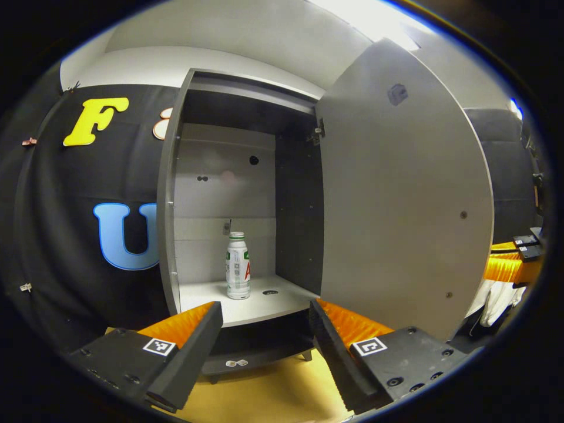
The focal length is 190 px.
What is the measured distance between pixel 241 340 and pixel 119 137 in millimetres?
1047

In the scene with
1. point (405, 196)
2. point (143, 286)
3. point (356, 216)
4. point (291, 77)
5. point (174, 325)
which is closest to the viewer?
point (174, 325)

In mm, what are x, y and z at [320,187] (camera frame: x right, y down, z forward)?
(100, -69, 475)

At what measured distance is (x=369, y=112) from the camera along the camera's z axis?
316 millimetres

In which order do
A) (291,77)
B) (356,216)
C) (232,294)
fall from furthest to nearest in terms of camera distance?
(291,77) → (232,294) → (356,216)

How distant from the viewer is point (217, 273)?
0.583 m

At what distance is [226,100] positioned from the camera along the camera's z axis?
39.0 cm

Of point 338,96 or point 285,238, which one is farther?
point 285,238

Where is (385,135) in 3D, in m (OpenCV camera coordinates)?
(0.202, -0.164, 0.294)

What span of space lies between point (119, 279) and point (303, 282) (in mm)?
728

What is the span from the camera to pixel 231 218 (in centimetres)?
60.8

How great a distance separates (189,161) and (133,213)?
0.348 meters

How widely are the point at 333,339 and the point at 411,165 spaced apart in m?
0.310

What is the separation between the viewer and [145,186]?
614 millimetres

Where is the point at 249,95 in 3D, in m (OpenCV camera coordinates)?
(-0.073, -0.330, 0.382)

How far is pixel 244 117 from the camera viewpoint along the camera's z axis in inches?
20.25

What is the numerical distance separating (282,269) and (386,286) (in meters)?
0.408

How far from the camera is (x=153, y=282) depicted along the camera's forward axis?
59.4cm

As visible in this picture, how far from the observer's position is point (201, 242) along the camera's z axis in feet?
1.827

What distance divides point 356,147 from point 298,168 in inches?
9.21

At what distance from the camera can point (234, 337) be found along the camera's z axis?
18.85 inches

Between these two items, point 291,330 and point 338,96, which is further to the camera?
point 291,330

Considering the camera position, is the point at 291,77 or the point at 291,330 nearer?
the point at 291,330
